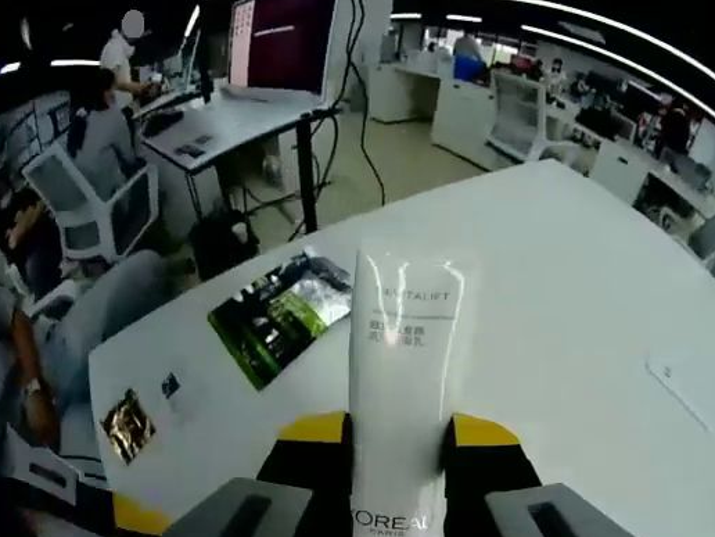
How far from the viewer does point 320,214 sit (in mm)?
1754

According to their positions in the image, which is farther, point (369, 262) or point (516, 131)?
point (516, 131)

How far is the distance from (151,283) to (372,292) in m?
0.785

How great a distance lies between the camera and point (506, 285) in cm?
32.7

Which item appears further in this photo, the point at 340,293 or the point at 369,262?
the point at 340,293

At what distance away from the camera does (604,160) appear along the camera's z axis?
4.560 ft

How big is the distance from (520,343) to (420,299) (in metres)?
0.214

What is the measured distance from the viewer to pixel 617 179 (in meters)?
1.352

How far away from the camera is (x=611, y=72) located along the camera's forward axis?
2.313 metres

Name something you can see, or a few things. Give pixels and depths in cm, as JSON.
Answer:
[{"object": "white tube", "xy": [402, 404], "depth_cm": 10.1}]

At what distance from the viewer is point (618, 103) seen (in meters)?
2.433

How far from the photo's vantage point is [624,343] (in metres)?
0.249

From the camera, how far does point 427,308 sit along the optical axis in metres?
0.117

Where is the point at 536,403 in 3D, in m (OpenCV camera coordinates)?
(0.164, 0.126, 0.215)

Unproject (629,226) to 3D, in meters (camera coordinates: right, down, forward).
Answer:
(0.641, -0.112, 0.470)

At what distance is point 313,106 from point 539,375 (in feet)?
1.598

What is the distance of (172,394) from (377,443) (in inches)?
9.36

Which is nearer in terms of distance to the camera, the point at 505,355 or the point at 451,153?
the point at 505,355
